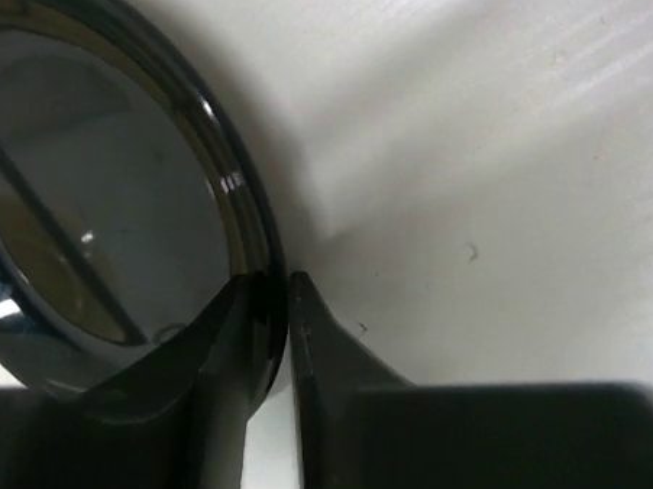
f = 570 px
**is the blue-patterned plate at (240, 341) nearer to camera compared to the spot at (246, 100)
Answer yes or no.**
Blue-patterned plate not visible.

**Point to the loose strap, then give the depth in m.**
Not in this picture.

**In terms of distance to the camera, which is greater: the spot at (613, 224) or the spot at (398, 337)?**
spot at (398, 337)

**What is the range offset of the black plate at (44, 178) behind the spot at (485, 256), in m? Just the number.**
0.041

